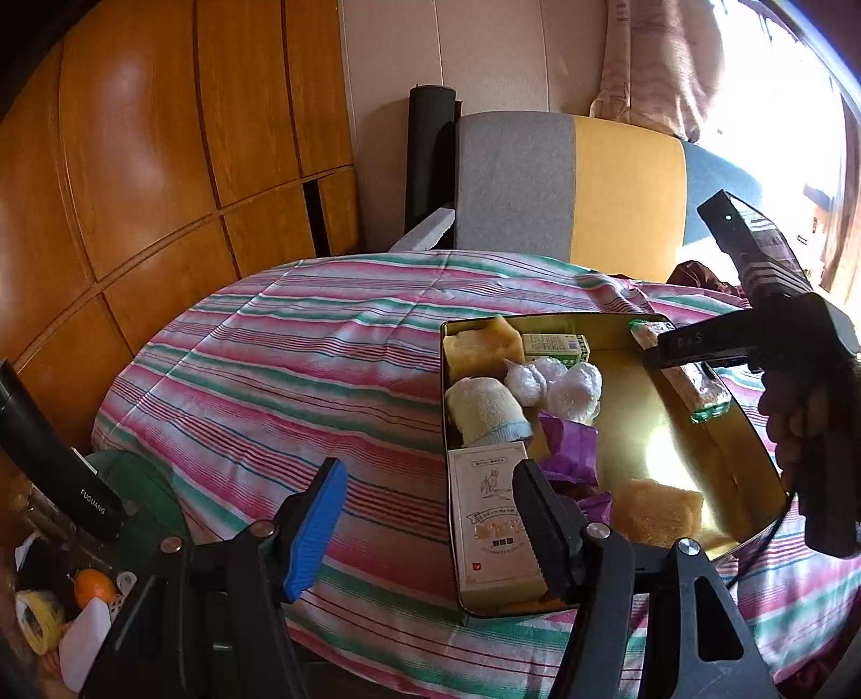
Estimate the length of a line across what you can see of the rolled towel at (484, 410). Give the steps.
Actual size ≈ 5.8 cm
Opposite edges: (449, 414), (521, 407)
Size in the image = sqrt((521 - 449)^2 + (414 - 407)^2) = 72 px
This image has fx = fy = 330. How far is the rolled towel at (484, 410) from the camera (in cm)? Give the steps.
Depth = focal length * actual size / size in the image = 330 * 5.8 / 72 = 26.6 cm
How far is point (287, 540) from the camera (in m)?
0.072
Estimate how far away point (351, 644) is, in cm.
15.9
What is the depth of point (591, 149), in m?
0.733
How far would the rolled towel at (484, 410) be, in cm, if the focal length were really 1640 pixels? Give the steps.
Depth = focal length * actual size / size in the image = 1640 * 5.8 / 72 = 132.1 cm
